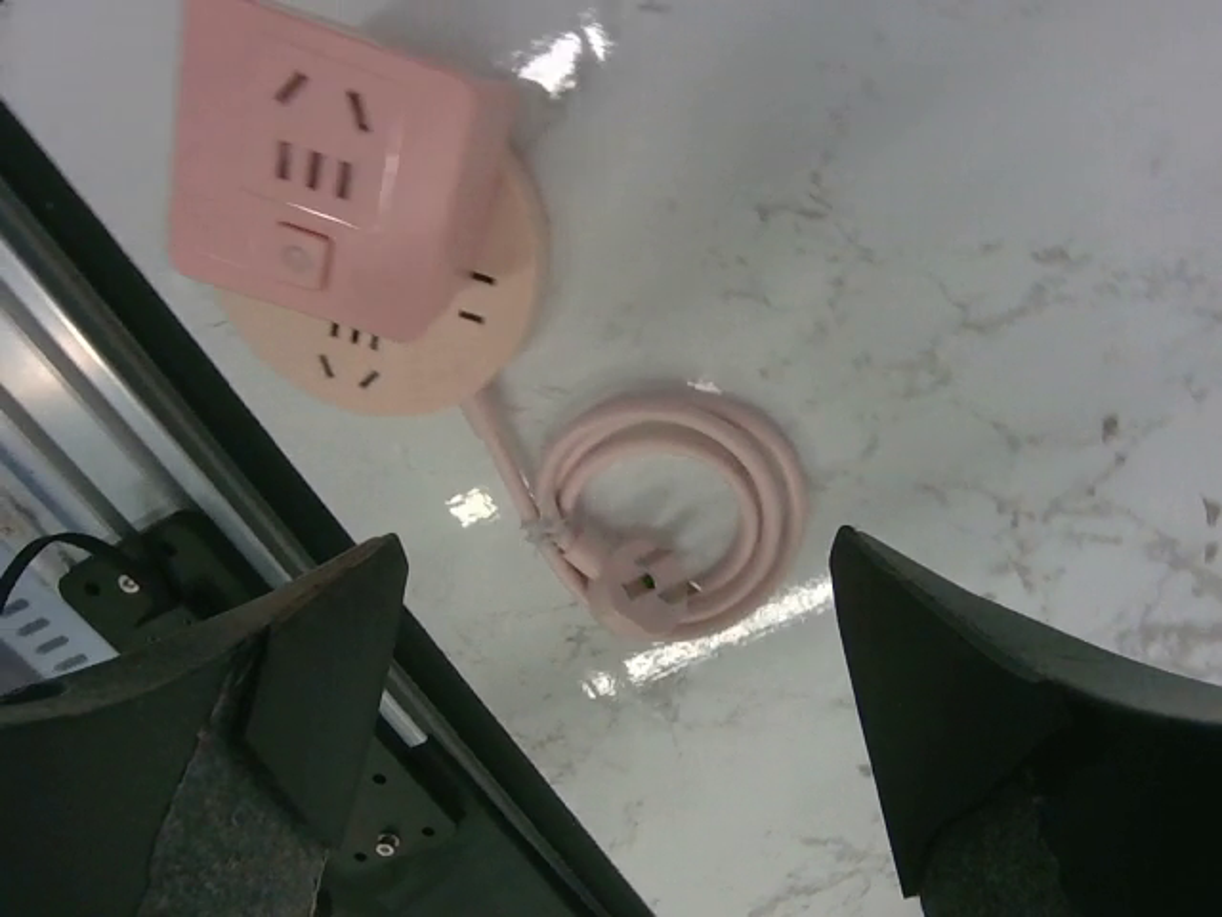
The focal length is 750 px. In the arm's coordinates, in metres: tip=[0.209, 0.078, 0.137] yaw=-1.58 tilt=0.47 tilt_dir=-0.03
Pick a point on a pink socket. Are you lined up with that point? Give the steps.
Pink socket: pixel (327, 172)
Going straight down, the gripper lands at: (613, 371)
Offset right in the picture: about -0.059 m
Offset up in the picture: about 0.070 m
Picture right, in the arm's axes = (cos(yaw), sin(yaw)) = (cos(-1.58), sin(-1.58)) = (-0.009, -1.000)
Picture up, in the arm's axes = (-sin(yaw), cos(yaw)) = (1.000, -0.009)
Move = offset right * picture right + offset up * picture up = -0.059 * (-0.009, -1.000) + 0.070 * (1.000, -0.009) = (0.071, 0.058) m
Target = tip + move = (0.209, 0.078) + (0.071, 0.058) = (0.280, 0.136) m
Distance to move = sqrt(0.071^2 + 0.058^2) = 0.092 m
Lined up (within 0.02 m)? 0.092 >= 0.02, so no
